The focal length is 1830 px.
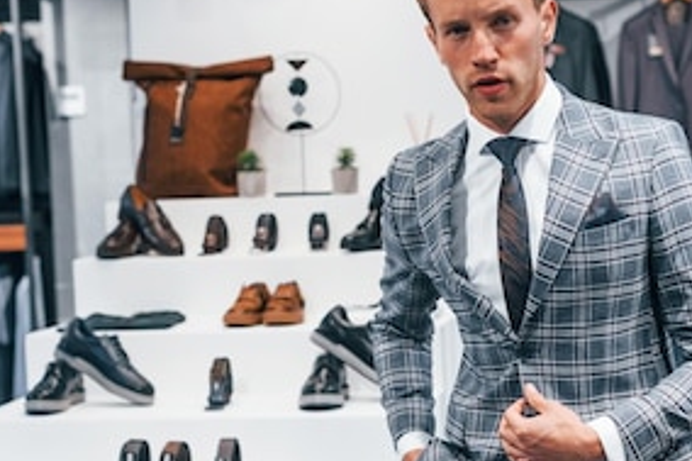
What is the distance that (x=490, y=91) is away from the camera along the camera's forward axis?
90.0 inches

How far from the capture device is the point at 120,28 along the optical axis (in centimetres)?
963

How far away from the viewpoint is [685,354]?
2297 millimetres

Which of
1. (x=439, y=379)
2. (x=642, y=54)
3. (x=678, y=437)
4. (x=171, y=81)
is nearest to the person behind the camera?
(x=678, y=437)

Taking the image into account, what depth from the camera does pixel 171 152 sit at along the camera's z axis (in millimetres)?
6139

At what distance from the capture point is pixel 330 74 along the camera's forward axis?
20.8 feet

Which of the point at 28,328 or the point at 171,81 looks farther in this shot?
the point at 28,328

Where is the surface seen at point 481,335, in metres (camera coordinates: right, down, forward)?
(0.18, 0.14, 2.37)

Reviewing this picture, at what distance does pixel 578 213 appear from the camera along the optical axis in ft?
7.48

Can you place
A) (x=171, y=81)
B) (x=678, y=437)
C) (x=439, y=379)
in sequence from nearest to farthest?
(x=678, y=437), (x=439, y=379), (x=171, y=81)

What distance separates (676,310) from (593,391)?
15 centimetres

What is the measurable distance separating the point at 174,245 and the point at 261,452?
1.18m

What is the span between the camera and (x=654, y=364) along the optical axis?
233 centimetres

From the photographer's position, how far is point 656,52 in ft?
28.6

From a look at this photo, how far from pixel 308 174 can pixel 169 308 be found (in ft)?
3.46

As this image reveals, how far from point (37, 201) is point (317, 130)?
10.7 feet

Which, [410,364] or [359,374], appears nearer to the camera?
[410,364]

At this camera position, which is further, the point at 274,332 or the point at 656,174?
the point at 274,332

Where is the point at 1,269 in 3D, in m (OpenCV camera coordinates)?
(-1.73, 0.20, 9.27)

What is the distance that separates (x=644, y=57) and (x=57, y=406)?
4.82m

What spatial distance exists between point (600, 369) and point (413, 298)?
361mm

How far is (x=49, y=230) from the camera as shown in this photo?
9330 millimetres

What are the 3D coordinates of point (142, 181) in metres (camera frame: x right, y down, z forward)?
(-0.68, -0.16, 6.17)
